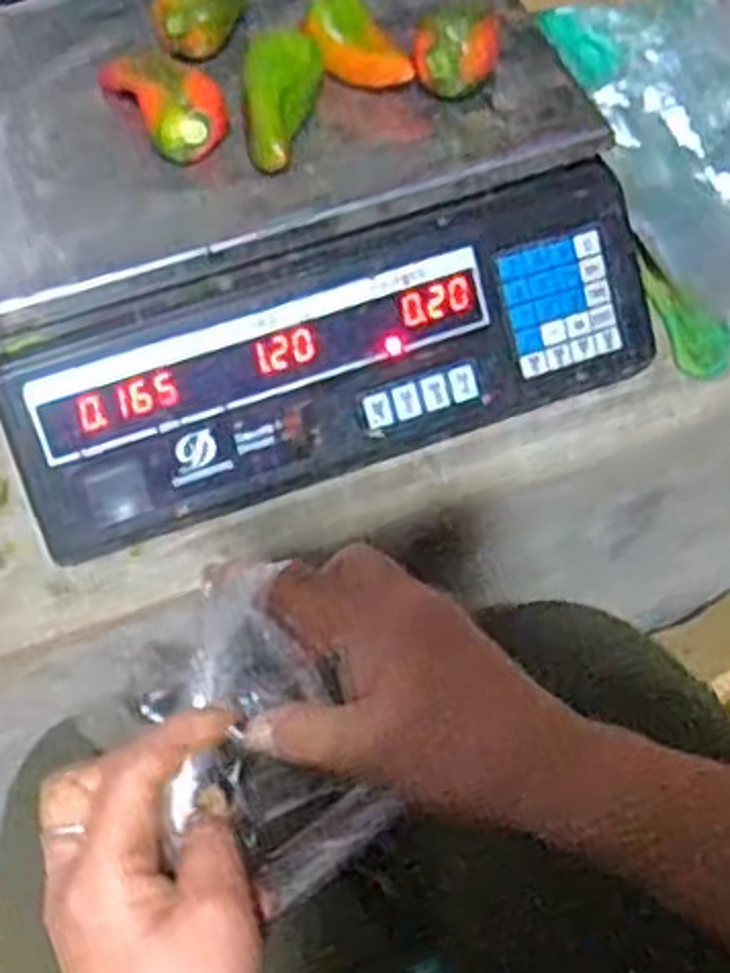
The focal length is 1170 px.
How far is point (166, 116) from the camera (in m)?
0.572
